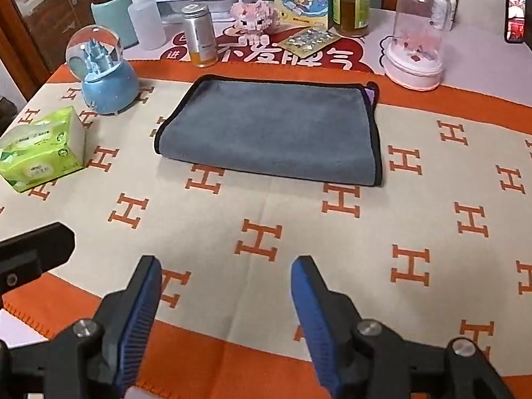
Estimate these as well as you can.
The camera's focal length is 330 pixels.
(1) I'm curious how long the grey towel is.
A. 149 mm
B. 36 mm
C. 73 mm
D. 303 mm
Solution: D.
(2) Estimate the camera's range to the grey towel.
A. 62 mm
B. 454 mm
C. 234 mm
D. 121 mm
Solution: B.
